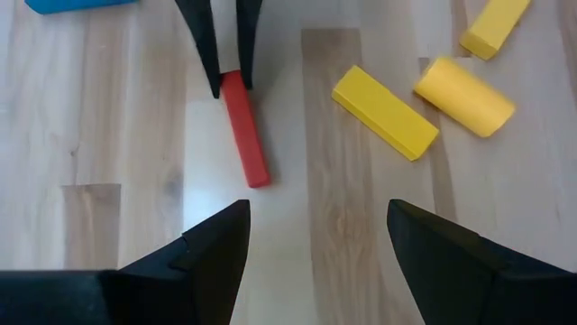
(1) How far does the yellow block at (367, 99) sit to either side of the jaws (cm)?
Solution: 4.2 to the right
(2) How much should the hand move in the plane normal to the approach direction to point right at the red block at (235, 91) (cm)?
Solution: 4.6 to the left, 3.6 up
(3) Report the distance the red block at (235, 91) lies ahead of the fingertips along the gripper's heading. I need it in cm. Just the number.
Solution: 9.5
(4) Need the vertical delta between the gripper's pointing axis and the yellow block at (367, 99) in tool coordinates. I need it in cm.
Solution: 2.9 up
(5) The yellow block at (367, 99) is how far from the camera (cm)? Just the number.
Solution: 20.2
